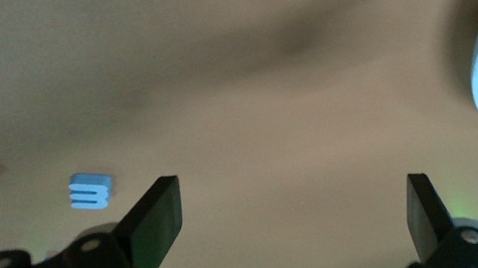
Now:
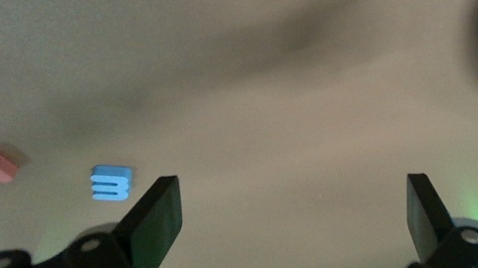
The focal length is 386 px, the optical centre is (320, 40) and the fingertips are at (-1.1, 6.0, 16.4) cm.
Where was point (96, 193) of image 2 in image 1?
[75, 201]
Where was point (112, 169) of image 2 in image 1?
[91, 177]
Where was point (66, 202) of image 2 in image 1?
[43, 212]
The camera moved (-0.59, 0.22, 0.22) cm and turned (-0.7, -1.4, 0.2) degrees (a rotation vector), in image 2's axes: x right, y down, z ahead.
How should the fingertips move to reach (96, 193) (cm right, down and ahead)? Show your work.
Match in image 1: (75, 201)
Lens distortion: small
Corrected for the turn = (75, 201) rotated by (0.7, 1.4, -0.2) degrees = (90, 194)
Shift in x = 90 - 96 = -6 px, too small to triangulate
Depth by eye ≈ 27.2 cm
Right of the camera ≈ -16.0 cm
Down from the camera ≈ 10.9 cm
From the fingertips = (right, down, depth) - fingertips = (-16.0, 10.9, 27.2) - (-1.1, 6.0, 16.4) = (-14.9, 4.9, 10.8) cm
Would the fingertips close on that exact spot? no
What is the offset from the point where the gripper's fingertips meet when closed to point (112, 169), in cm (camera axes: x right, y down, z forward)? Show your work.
Match in image 1: (91, 177)
Lens distortion: small
Corrected for the turn = (91, 177) rotated by (0.7, 1.4, -0.2) degrees = (105, 171)
Shift in x = 105 - 112 = -7 px, too small to triangulate
Depth by eye ≈ 26.2 cm
Right of the camera ≈ -14.3 cm
Down from the camera ≈ 8.9 cm
From the fingertips = (right, down, depth) - fingertips = (-14.3, 8.9, 26.2) - (-1.1, 6.0, 16.4) = (-13.2, 2.9, 9.8) cm
Would the fingertips close on that exact spot? no
